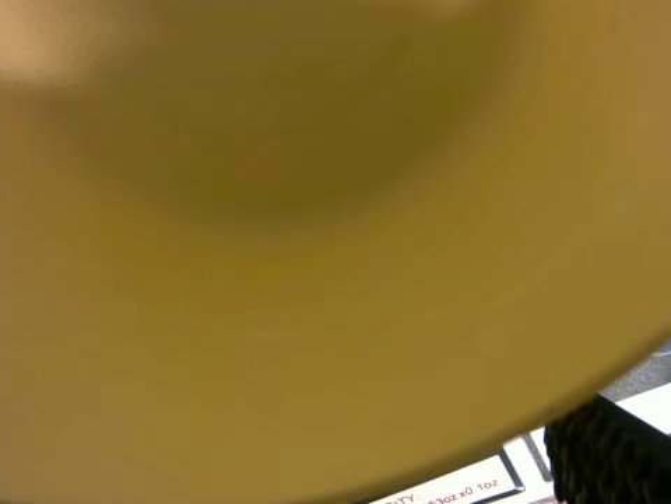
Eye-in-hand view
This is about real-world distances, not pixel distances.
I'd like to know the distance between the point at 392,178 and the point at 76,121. 5.0 centimetres
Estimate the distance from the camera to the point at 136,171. 7.3 centimetres
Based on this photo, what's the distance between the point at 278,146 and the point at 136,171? 2.3 centimetres
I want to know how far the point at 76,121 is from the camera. 7.4 centimetres
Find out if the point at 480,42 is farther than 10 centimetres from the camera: no
